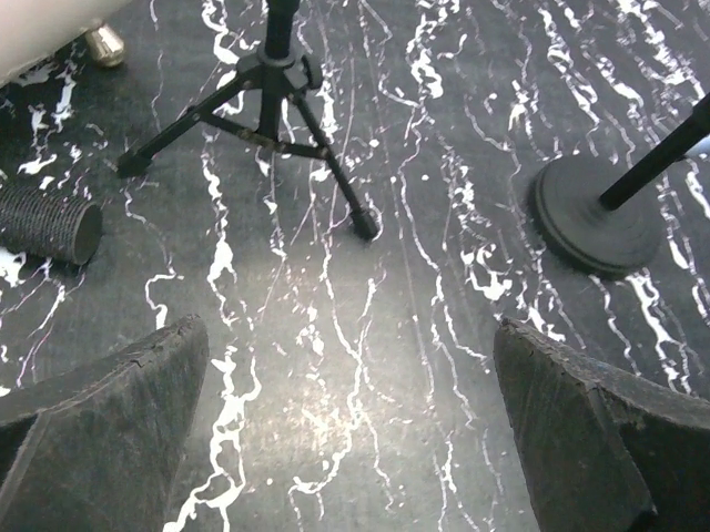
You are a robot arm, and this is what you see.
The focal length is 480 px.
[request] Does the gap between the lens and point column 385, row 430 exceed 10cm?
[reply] yes
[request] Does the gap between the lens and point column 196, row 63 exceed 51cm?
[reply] no
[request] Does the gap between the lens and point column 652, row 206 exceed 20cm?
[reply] yes
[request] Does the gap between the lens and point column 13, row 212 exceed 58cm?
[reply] no
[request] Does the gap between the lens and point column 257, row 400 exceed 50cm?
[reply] no
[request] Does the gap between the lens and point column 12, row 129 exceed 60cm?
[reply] no
